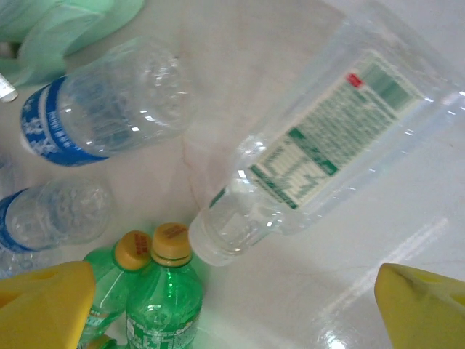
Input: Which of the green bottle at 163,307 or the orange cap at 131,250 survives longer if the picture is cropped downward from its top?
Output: the green bottle
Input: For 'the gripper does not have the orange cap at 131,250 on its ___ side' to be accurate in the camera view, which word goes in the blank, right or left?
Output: right
